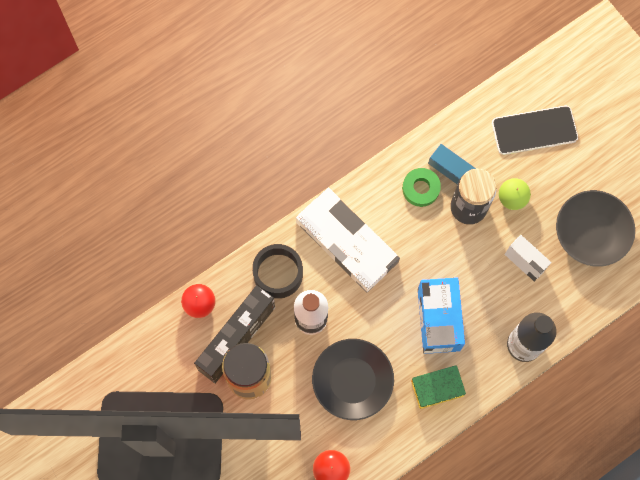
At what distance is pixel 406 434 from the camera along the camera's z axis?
7.175ft

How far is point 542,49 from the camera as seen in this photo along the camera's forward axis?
2385mm

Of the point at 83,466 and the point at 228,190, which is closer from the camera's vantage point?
the point at 83,466

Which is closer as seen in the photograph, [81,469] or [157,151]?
[81,469]

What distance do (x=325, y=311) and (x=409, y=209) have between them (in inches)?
11.56

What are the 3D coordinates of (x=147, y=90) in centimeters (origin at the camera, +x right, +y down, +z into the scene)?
(-43.6, -37.8, 306.4)

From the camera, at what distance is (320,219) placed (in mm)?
2254

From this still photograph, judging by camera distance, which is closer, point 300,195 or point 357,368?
point 357,368

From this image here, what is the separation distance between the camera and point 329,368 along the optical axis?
2.210 metres

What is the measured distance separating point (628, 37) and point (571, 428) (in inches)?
37.74

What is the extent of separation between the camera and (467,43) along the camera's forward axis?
310.3 centimetres

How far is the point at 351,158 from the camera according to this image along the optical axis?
302.0 centimetres

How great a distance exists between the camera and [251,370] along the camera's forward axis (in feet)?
6.781

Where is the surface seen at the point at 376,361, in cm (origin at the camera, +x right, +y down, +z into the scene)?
(10.3, 22.2, 221.0)

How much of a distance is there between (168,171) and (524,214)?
1.051 metres

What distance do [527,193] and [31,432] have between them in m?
0.990

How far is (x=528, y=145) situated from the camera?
7.624ft

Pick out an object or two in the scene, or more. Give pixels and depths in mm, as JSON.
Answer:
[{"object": "box", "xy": [527, 258], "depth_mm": 2208}]
